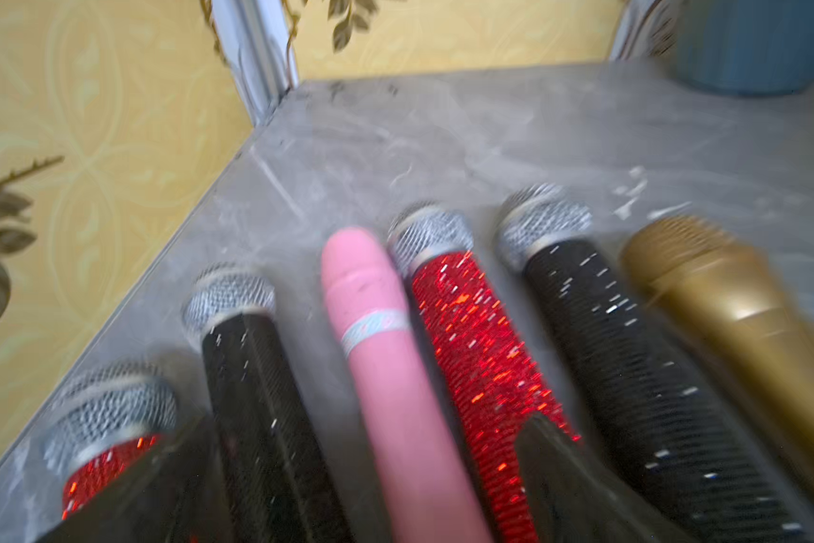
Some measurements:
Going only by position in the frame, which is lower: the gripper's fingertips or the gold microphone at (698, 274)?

The gripper's fingertips.

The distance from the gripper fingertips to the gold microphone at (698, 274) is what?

16.6 cm.

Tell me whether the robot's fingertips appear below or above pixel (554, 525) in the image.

Above.

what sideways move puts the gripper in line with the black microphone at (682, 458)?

10.7 cm right.

